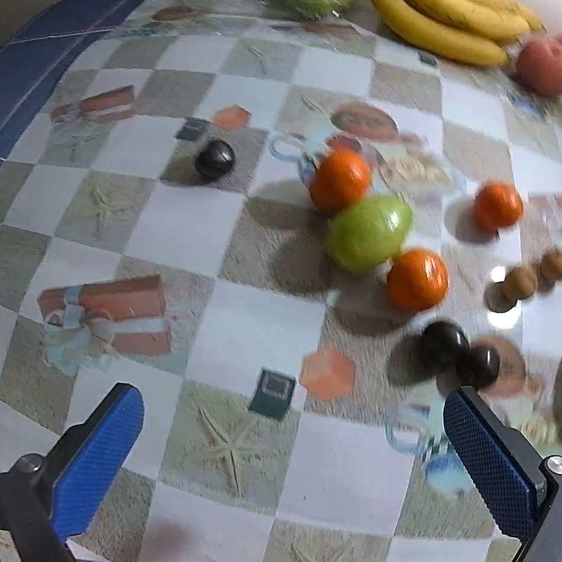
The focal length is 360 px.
**Question:** With the least rotation, the arm should get the green mango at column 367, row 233 off the edge of the image. Should the camera yaw left or right?
[A] right [B] left
**Answer:** B

**Question:** Is the green mango closest to the right or left edge of the photo?
[A] right [B] left
**Answer:** A

